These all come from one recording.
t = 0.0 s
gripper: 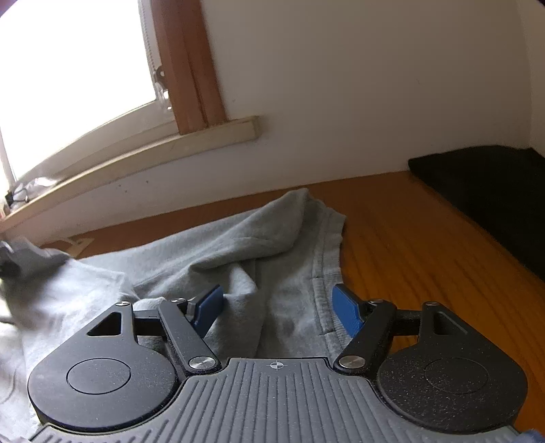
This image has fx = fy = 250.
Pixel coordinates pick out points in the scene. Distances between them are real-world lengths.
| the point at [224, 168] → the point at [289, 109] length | 5.1 inches |
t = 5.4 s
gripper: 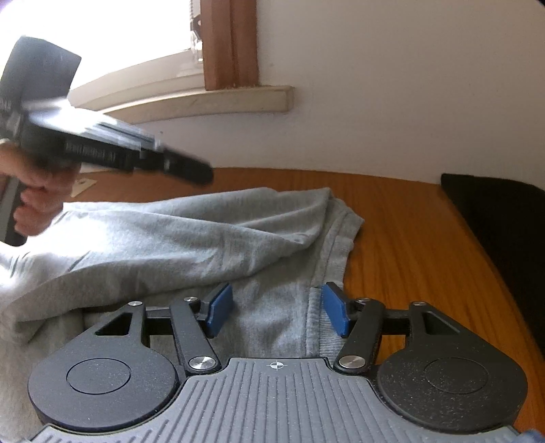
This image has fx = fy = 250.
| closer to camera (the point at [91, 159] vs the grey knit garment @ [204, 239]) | The point at [91, 159] |
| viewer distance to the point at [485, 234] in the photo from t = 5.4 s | 8.1 inches |
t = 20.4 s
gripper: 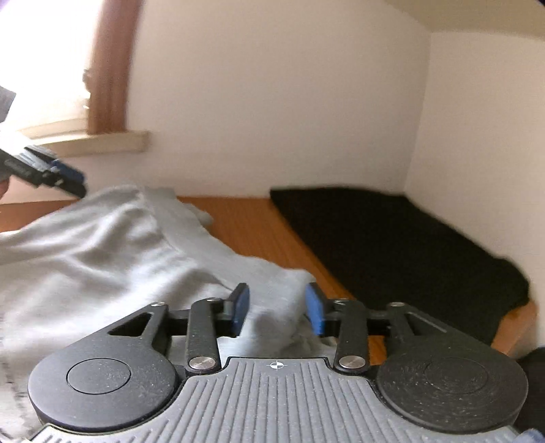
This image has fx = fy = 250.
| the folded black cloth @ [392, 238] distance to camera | 14.5 inches |
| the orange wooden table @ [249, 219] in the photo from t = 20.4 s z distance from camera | 15.9 inches |
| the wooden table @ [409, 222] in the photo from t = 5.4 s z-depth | 9.4 inches |
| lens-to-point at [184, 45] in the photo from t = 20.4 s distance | 11.9 inches |
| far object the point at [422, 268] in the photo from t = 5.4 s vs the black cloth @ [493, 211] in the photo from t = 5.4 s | The black cloth @ [493, 211] in the photo from t = 5.4 s |
